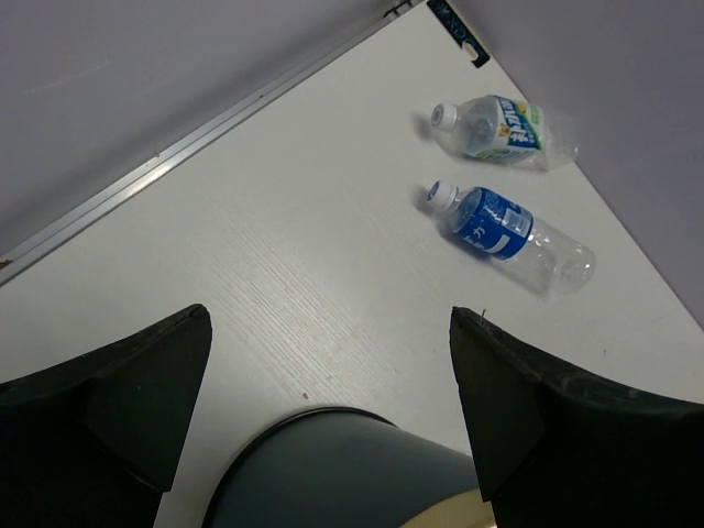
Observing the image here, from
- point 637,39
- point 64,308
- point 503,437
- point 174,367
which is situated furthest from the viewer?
point 637,39

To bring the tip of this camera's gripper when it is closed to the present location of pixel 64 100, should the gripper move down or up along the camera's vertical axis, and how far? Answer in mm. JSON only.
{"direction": "up", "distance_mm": 131}

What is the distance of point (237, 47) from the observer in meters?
0.403

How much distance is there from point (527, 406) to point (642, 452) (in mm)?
33

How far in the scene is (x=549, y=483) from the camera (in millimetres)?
76

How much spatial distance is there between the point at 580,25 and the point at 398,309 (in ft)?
1.275

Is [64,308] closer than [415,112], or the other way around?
[64,308]

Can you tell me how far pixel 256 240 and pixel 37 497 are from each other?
1.225 ft

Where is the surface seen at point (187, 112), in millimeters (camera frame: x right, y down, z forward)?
(-159, -158, 436)

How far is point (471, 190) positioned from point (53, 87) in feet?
1.293

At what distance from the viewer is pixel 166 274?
0.400 m

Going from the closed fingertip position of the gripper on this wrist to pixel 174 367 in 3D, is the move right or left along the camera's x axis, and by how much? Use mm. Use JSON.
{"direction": "left", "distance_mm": 41}

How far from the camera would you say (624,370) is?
0.573m

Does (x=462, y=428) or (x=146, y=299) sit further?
(x=462, y=428)

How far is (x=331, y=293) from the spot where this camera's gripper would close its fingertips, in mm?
303

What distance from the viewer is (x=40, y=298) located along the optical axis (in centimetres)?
36.2

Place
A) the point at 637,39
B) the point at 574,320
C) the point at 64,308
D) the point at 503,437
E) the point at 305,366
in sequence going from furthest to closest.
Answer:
the point at 574,320, the point at 637,39, the point at 305,366, the point at 64,308, the point at 503,437

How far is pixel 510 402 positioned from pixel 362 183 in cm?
41.3

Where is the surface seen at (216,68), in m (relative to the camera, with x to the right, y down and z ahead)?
(-0.121, -0.189, 0.406)

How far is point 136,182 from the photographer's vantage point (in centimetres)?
41.9

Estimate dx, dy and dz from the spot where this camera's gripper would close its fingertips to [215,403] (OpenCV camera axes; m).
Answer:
(-0.113, 0.107, 0.245)

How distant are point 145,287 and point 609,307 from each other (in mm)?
577

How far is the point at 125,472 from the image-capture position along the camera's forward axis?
3.65 inches

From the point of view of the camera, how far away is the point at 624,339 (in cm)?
58.3

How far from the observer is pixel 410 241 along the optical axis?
1.624 ft

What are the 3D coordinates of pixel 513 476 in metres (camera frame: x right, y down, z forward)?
(0.037, 0.045, 0.093)

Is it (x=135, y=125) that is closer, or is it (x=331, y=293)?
(x=135, y=125)
